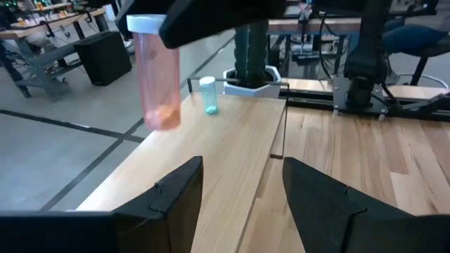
- From the wrist camera view, is the white cap @ (145, 21) on the gripper's left side? Return a boolean.
- true
- From the wrist camera view, is the blue bottle @ (207, 81) on the gripper's left side? Return a boolean.
- true
- How far forward, along the gripper's axis, is the white cap @ (145, 21) from the tips of the jaws?
- 1.1 cm
